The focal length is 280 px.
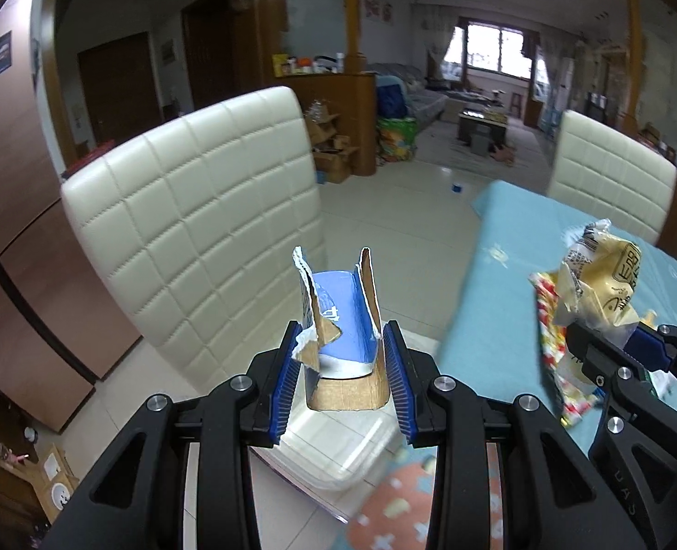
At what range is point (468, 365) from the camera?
24.7cm

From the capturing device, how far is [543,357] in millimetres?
238

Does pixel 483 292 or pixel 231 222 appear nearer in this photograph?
pixel 483 292

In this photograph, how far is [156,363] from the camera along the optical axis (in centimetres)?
109.2

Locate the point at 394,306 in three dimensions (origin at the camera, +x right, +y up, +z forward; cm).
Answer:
(25.5, -14.7, 128.9)

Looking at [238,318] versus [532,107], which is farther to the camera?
[532,107]

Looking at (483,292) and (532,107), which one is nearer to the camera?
(483,292)

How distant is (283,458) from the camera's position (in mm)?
447

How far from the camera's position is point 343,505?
0.385 m

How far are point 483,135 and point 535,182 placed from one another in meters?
0.789

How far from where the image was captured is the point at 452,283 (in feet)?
4.499

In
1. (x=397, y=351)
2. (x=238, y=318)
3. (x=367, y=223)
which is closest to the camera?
(x=397, y=351)

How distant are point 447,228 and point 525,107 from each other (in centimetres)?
474.5

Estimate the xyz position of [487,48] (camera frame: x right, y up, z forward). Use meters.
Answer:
(2.890, 4.374, 3.626)

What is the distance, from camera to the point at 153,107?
9.004 ft

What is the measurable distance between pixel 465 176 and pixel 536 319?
7.894 feet

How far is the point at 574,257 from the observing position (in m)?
0.102

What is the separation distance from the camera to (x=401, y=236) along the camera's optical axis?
5.460 feet

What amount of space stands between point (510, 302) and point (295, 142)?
402 mm

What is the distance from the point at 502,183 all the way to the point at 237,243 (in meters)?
0.547

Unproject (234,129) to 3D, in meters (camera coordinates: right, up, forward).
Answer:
(-0.150, 0.207, 0.351)

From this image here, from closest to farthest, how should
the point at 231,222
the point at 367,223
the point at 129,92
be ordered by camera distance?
the point at 231,222 < the point at 367,223 < the point at 129,92

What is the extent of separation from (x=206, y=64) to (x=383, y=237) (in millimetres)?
2941
